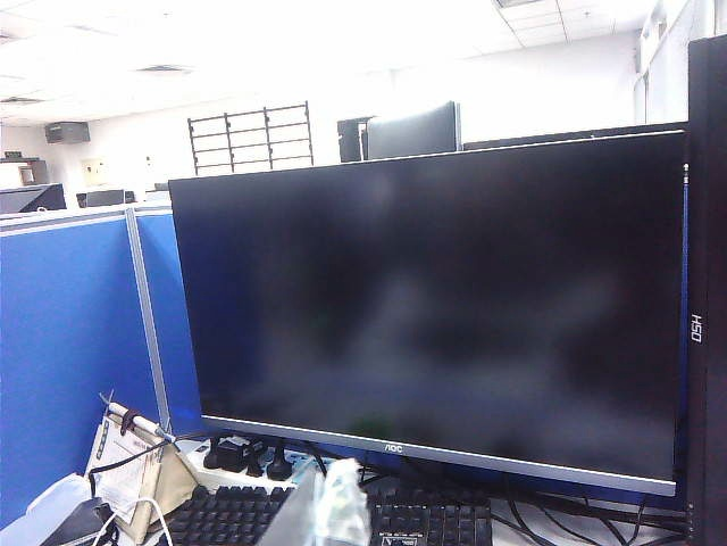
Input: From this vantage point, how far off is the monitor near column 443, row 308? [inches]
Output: 23.4 inches.
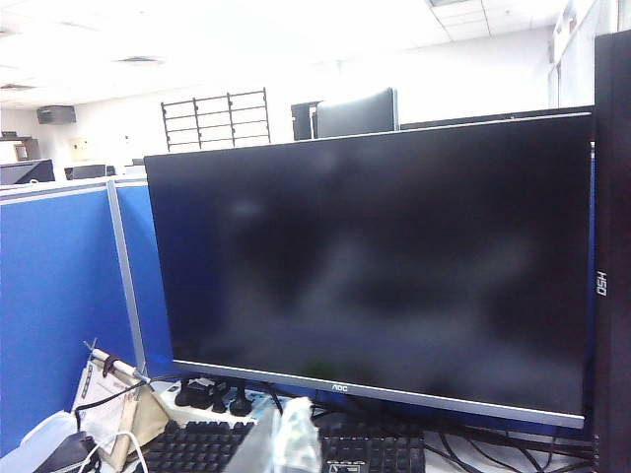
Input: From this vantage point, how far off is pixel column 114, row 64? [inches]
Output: 228.9 inches.
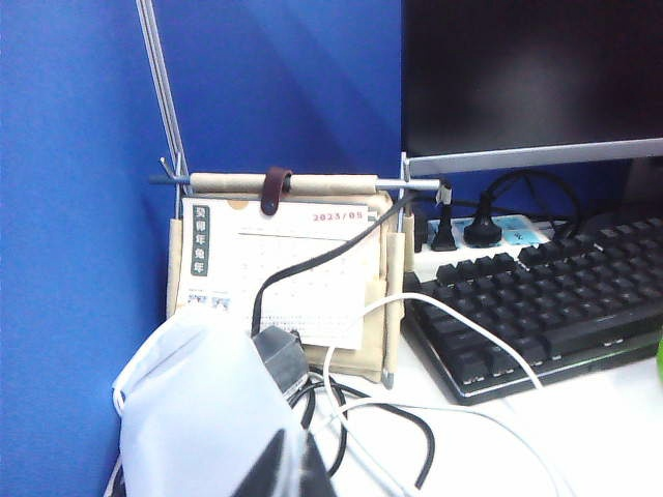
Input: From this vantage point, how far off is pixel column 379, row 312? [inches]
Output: 14.2 inches.
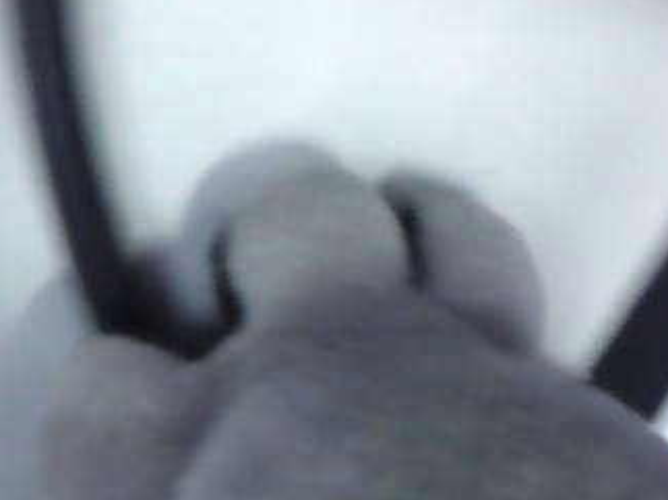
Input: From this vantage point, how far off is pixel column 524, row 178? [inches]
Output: 4.9 inches.
